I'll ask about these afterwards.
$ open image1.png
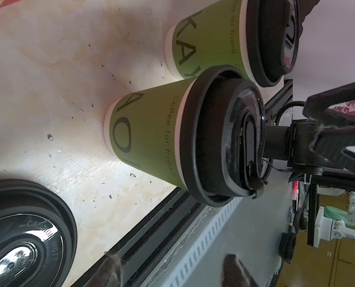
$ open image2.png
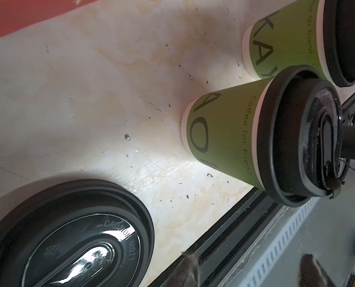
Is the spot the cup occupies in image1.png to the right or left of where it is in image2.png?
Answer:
left
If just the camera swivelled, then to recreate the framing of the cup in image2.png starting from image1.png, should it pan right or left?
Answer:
left
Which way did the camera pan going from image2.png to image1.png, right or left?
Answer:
right
